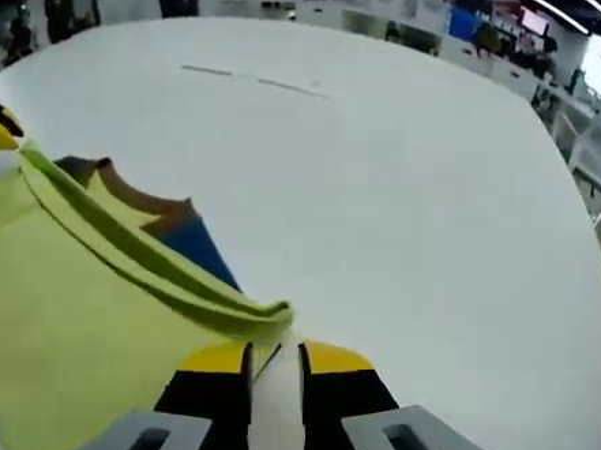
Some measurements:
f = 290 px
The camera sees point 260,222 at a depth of 0.205 m.
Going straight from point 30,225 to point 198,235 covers 0.172 m.
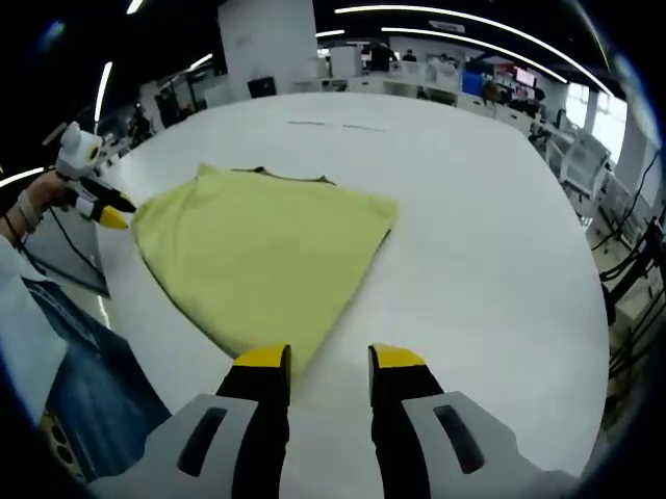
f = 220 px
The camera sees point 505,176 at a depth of 0.290 m.
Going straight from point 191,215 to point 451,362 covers 0.347 m.
